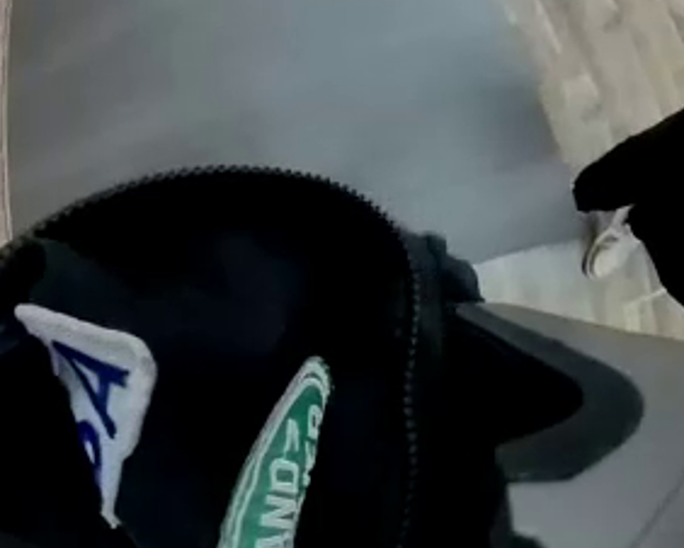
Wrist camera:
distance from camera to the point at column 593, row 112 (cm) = 92.9
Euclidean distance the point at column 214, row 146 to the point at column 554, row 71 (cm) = 103.1
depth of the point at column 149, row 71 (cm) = 38.4
